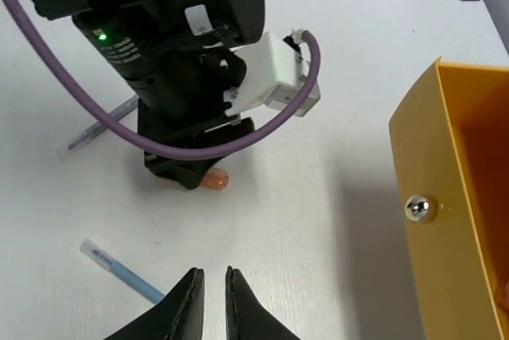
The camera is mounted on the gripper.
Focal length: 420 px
- If a left-to-right scan line sweeps across the photo, does it pass the gripper after or before the blue pen near column 89, row 248? Answer in JSON.
- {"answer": "after"}
- Were the photo reflected across its horizontal midline, where would the blue pen near column 89, row 248 end up, right or left? Answer in JSON.
- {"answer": "left"}
- If one arm comes in from the left edge of the photo and another from the right, which arm is farther from the grey pen near column 127, row 109, right or left? Answer in JSON.
- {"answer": "right"}
- Counting everything to the gripper's left as seen by the camera, is the grey pen near column 127, row 109 one of the things counted? Answer in JSON.
- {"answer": "yes"}
